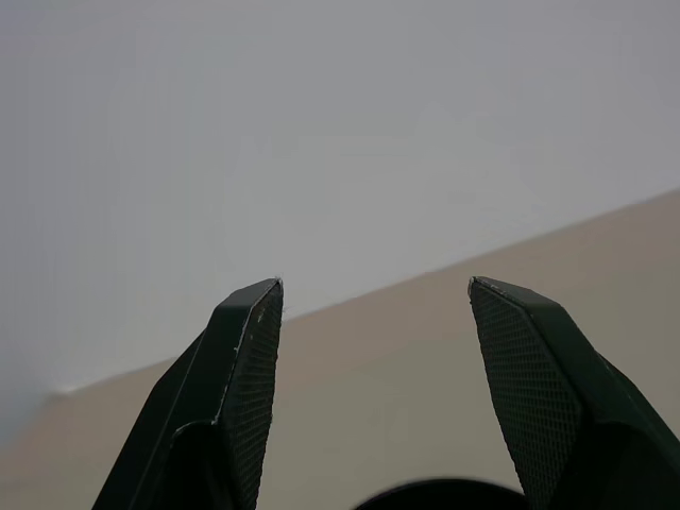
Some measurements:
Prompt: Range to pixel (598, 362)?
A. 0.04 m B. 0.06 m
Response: B. 0.06 m

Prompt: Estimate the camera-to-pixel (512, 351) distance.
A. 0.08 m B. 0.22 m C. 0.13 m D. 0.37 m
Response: A. 0.08 m

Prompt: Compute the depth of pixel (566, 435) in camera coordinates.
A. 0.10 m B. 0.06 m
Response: B. 0.06 m

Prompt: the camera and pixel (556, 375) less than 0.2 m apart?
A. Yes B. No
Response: A. Yes

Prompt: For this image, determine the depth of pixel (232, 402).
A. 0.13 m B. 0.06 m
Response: B. 0.06 m

